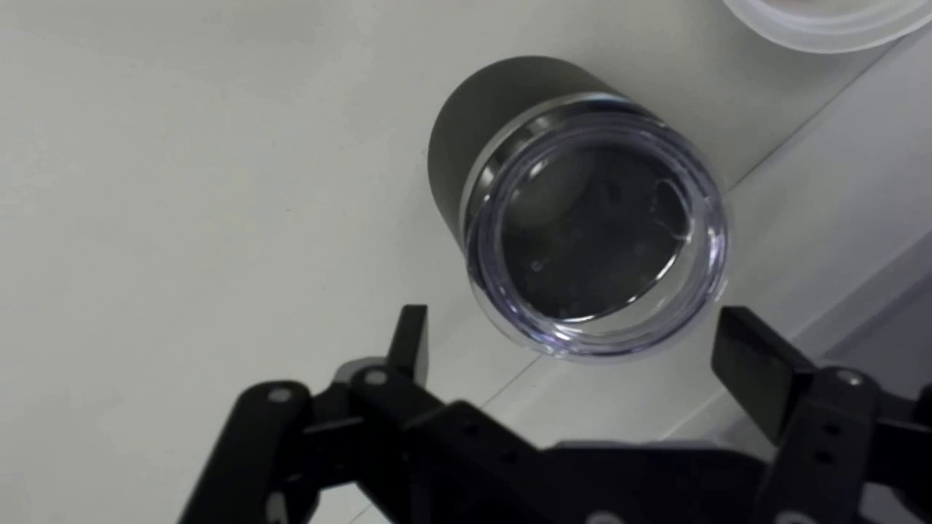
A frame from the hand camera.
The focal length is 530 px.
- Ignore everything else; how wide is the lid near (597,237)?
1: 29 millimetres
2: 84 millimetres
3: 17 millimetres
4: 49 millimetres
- 2: 84 millimetres
